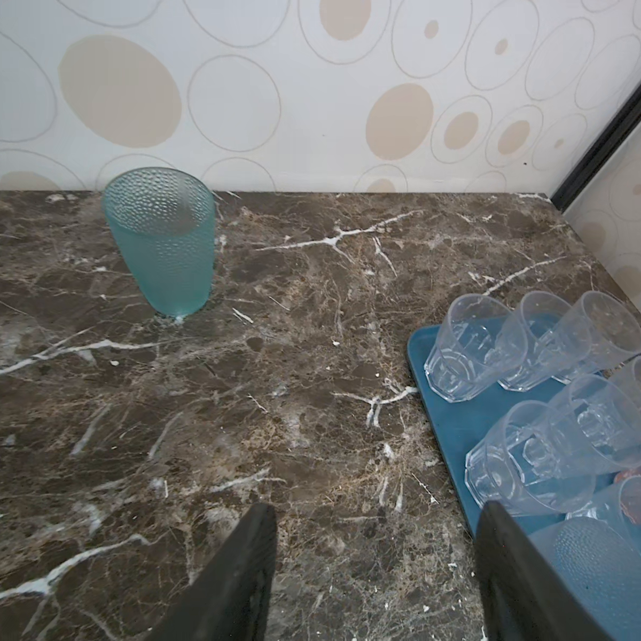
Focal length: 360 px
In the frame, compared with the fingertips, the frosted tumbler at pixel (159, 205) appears higher.
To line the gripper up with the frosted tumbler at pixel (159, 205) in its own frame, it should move 19.0 cm left and 2.7 cm up.
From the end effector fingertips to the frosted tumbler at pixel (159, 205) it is 32.7 cm.
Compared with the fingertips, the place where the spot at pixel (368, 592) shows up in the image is lower.
